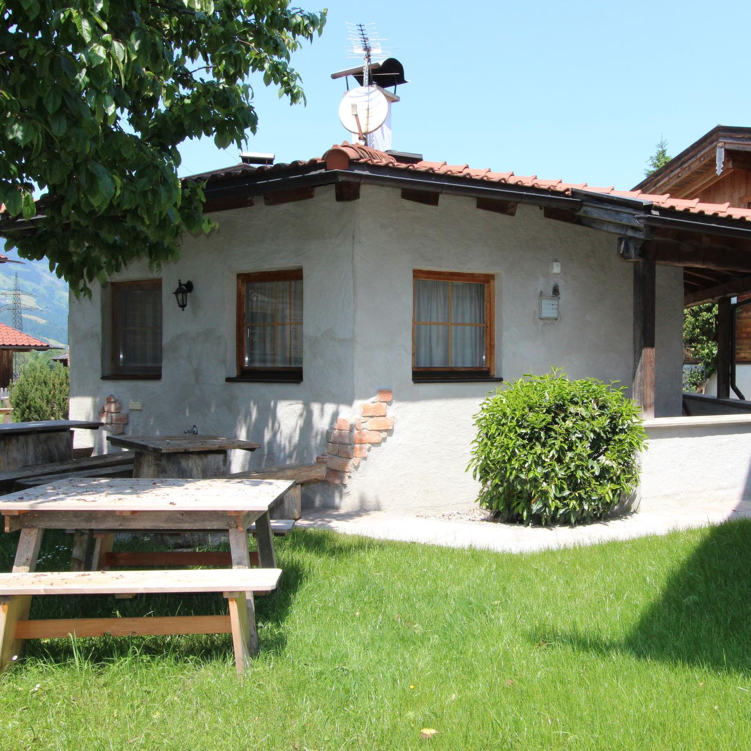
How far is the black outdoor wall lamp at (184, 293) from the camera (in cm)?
793.4
